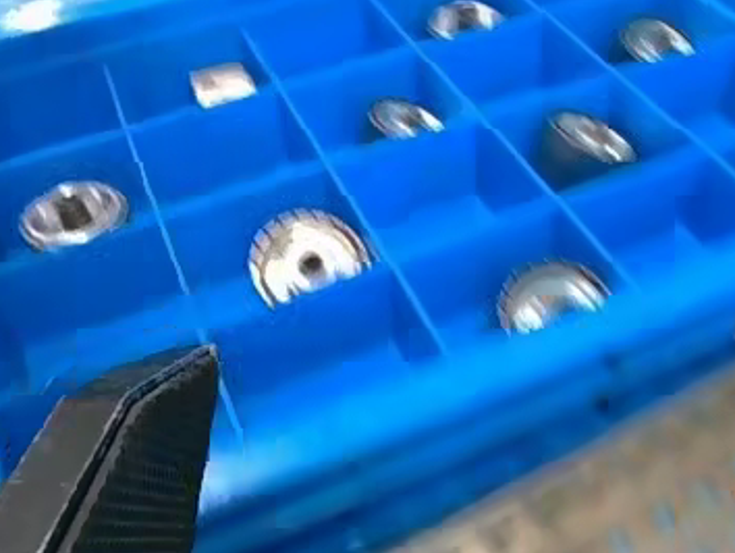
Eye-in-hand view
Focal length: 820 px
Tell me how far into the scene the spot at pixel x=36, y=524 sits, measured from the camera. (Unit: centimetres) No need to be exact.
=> About 6 centimetres.
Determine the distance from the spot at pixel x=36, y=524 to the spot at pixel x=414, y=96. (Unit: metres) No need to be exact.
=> About 0.26 metres.
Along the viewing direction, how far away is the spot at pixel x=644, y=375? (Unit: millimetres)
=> About 201 millimetres.
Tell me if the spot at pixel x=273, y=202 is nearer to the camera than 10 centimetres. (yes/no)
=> No.
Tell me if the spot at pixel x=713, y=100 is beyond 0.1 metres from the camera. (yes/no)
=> Yes.
